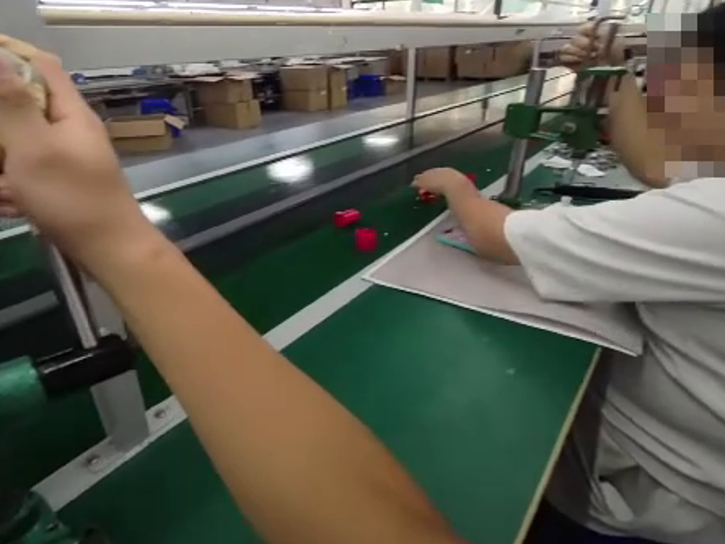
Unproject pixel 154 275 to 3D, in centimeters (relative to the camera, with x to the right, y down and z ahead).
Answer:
(-9.8, 0.2, 23.3)

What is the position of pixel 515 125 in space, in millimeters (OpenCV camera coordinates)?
(293, -374, 971)

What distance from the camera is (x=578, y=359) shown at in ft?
2.249

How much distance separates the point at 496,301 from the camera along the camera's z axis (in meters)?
0.768

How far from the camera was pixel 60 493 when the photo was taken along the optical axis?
461mm

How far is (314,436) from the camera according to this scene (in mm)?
267

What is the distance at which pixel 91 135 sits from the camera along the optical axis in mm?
215

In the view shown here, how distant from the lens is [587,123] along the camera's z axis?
900mm

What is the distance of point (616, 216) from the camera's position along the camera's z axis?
0.638 m

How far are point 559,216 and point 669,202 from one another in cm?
11.5

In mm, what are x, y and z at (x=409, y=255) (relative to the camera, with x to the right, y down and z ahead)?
(78, -44, 903)

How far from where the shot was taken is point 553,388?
2.107 feet

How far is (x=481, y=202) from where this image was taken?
877 mm
